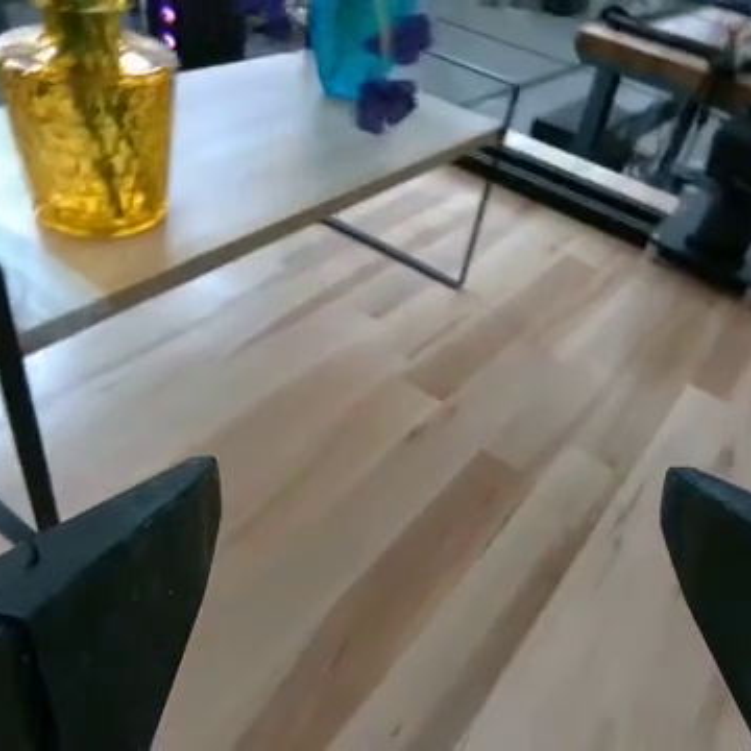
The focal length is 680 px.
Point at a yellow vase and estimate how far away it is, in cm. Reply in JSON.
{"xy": [82, 71], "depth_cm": 27.1}
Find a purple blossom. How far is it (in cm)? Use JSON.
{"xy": [389, 97], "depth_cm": 48.0}
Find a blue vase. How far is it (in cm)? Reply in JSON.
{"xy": [332, 38], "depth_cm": 46.7}
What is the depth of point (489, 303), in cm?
60.4
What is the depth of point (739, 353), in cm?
60.7
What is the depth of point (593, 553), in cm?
40.6
